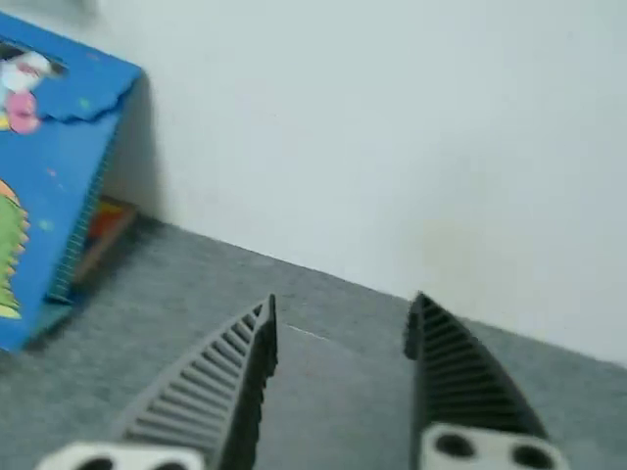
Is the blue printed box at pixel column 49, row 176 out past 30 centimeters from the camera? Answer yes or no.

yes

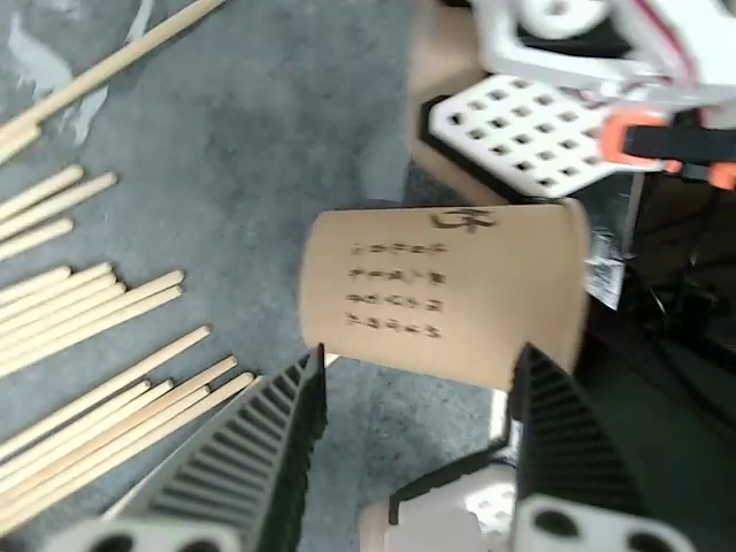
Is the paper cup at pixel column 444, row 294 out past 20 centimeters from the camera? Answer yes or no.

no

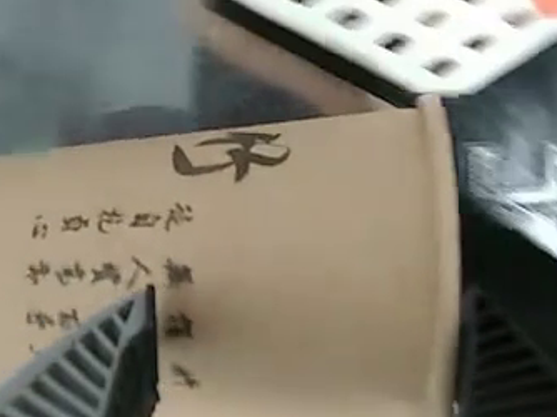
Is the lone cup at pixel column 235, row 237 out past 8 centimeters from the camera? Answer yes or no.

yes

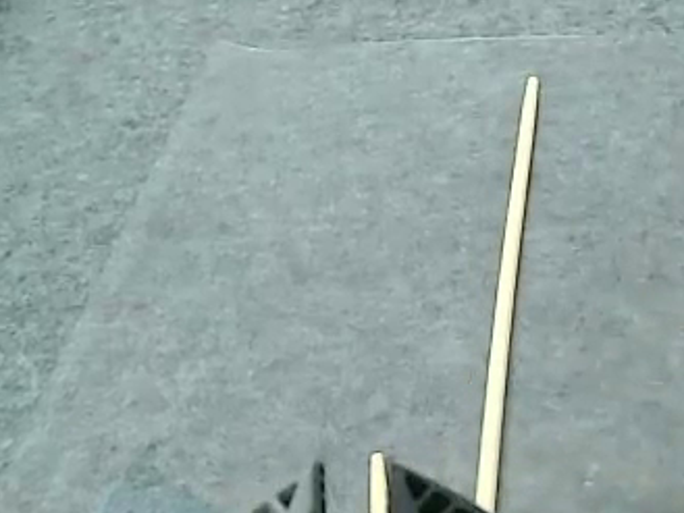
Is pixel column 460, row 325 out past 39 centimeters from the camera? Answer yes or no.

no

